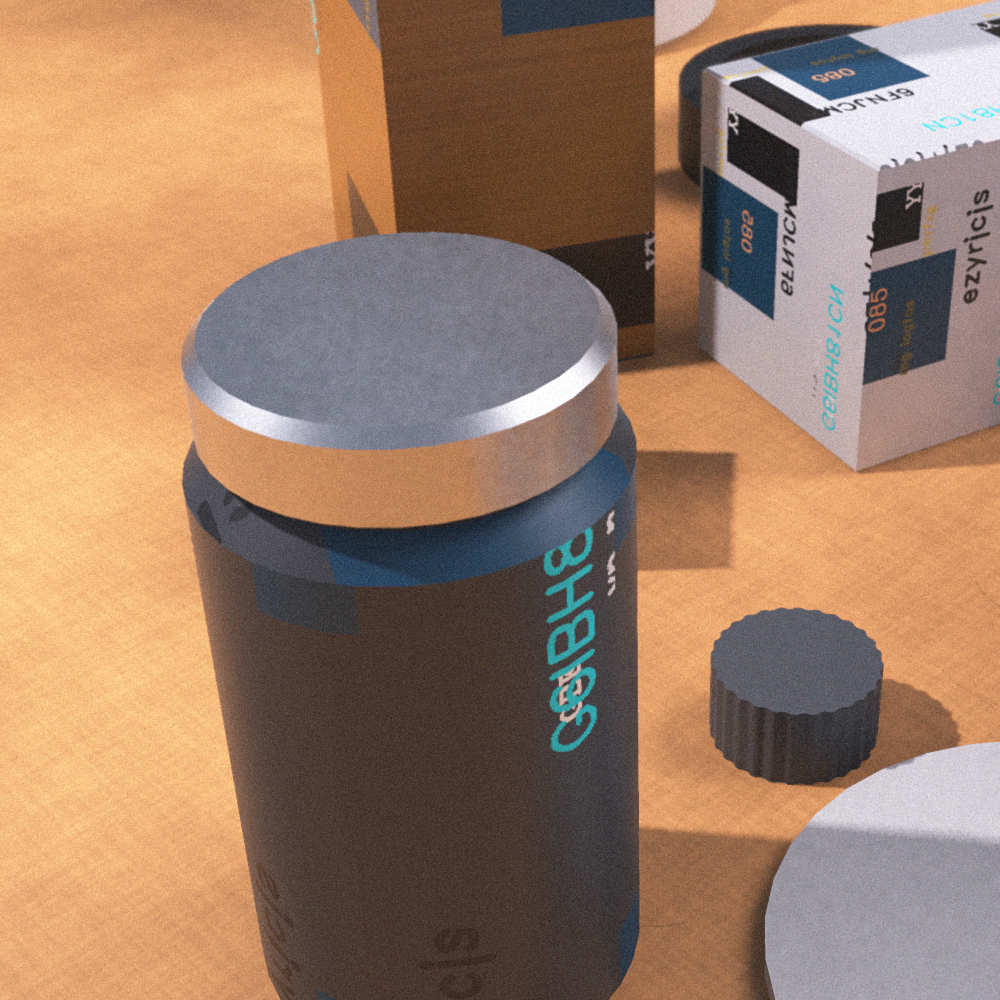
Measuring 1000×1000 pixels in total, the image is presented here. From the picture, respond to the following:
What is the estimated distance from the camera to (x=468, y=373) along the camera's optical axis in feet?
0.723

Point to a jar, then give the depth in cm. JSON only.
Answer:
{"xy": [423, 616], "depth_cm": 22.1}

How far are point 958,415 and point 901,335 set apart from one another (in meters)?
0.032

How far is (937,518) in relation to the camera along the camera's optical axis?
15.40 inches

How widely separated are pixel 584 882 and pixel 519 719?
37 mm

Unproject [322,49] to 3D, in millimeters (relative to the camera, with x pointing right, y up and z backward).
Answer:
(-47, 119, -479)

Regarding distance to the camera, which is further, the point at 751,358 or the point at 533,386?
the point at 751,358

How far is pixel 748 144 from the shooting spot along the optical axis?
0.409m

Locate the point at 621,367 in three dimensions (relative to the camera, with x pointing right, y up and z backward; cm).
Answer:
(3.0, 3.3, -45.2)

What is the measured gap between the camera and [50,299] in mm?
498

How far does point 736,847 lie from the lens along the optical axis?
0.312 meters

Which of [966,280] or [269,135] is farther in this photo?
[269,135]

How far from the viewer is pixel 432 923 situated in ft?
0.823

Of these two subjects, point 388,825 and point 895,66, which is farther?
point 895,66

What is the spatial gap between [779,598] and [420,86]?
138 millimetres

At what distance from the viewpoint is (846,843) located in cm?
30.6

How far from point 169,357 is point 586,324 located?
25.7cm

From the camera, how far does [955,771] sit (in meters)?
0.319
